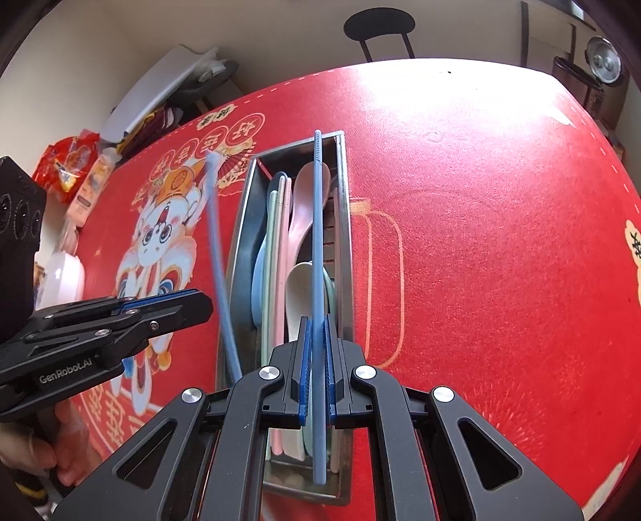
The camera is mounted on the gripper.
- Which of point (352, 355) and point (323, 140) is at the greater distance from the camera?
- point (323, 140)
- Please verify whether the lens is less than 460 millimetres from point (447, 144).
- yes
- Between point (315, 354) and point (407, 191), how much farther out is the latter? Roughly is fine. Don't use digits.
- eighty-eight millimetres
- Which of point (433, 295) and point (289, 204) is at the front, depth-wise?
- point (433, 295)
- In three-dimensional space, how far apart are point (352, 355) and point (447, 144)? Roughly is fine. Don't use digits.
- two hundred thirty-four millimetres
